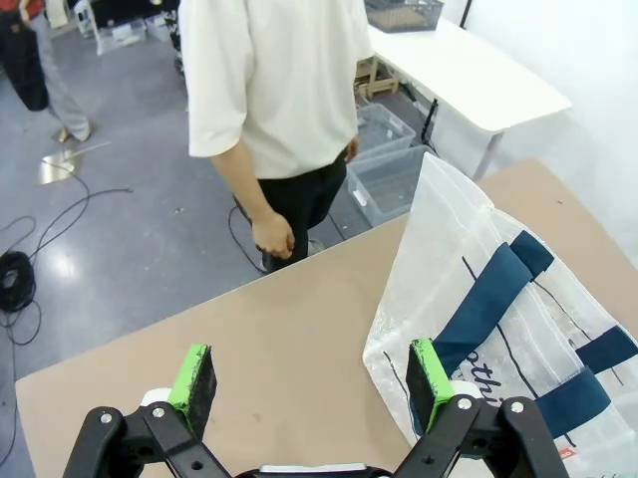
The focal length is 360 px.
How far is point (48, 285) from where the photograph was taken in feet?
4.860

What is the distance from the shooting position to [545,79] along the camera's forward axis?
1093 millimetres

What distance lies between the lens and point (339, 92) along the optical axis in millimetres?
628

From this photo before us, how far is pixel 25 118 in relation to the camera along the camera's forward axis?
2338mm

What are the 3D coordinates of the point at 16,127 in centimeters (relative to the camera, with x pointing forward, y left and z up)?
(225.6, 257.0, 103.4)

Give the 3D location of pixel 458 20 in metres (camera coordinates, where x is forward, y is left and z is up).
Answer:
(1.366, -0.685, 1.063)

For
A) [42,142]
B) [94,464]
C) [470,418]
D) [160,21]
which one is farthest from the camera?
[160,21]

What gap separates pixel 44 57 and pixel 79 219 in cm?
105.3

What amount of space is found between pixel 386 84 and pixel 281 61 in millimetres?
2180

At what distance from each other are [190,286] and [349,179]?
3.004 feet

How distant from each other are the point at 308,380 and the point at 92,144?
2364 millimetres

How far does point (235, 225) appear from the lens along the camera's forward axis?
1.728m

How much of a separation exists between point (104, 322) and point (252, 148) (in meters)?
1.233

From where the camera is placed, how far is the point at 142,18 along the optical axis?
2.992 m

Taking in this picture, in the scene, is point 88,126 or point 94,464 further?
point 88,126

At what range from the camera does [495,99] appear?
87.7 cm

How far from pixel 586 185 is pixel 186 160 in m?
2.021

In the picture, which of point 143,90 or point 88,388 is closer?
point 88,388

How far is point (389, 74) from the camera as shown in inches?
94.13

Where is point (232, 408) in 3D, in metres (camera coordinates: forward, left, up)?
(0.441, 0.106, -0.216)

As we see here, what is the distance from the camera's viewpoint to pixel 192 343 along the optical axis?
495 millimetres

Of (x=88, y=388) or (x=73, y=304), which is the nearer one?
(x=88, y=388)

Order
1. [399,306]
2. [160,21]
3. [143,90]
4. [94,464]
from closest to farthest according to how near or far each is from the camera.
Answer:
[94,464]
[399,306]
[143,90]
[160,21]
